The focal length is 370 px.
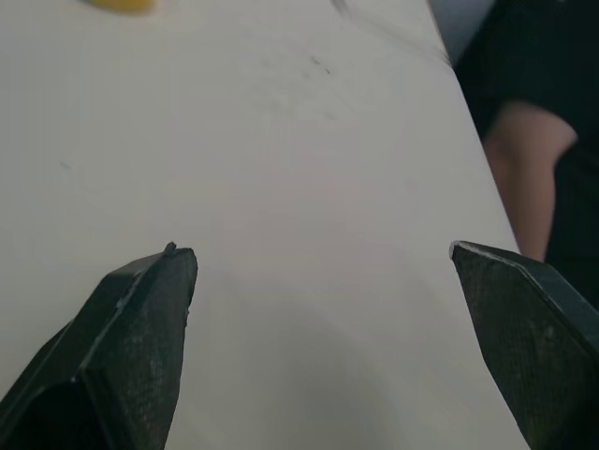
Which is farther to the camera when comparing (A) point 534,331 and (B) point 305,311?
(B) point 305,311

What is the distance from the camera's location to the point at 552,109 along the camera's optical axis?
0.435 metres

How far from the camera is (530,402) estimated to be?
6.8 cm

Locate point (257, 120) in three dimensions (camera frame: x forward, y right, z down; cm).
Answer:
(17.6, -2.1, -5.2)

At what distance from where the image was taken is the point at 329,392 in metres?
0.094

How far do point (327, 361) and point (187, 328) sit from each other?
1.52 inches

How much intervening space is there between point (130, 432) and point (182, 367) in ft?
0.071

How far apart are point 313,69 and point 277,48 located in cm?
2.6

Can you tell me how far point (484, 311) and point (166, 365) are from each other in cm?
7.0

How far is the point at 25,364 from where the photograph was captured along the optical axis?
0.076 metres

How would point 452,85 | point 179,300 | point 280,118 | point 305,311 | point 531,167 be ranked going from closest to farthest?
1. point 179,300
2. point 305,311
3. point 280,118
4. point 452,85
5. point 531,167

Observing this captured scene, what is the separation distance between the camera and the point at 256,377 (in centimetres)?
9.1

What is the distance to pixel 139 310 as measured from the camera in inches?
2.49

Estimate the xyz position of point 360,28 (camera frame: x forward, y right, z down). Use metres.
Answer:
(0.305, 0.048, -0.166)

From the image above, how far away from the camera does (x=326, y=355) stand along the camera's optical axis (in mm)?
103

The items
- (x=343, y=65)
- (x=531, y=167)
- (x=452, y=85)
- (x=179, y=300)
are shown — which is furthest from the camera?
(x=531, y=167)

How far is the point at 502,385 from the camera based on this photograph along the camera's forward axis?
0.254ft

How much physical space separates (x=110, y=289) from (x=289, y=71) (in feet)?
0.606

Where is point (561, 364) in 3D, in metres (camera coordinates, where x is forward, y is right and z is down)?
(0.060, 0.042, 0.022)

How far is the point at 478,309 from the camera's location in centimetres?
8.8

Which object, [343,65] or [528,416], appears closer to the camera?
[528,416]

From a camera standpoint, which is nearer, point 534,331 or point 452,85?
point 534,331
